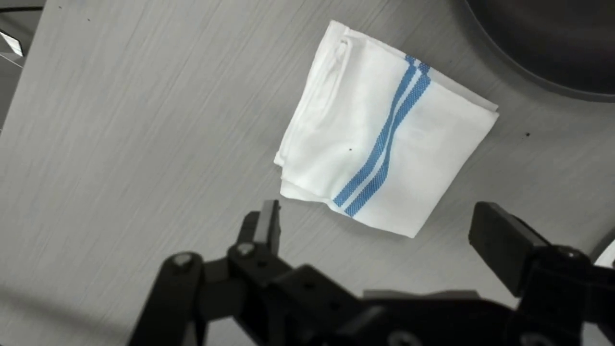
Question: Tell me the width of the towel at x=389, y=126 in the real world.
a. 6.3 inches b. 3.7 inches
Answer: a. 6.3 inches

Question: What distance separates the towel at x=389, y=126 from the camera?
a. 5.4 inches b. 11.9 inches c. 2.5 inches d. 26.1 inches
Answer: b. 11.9 inches

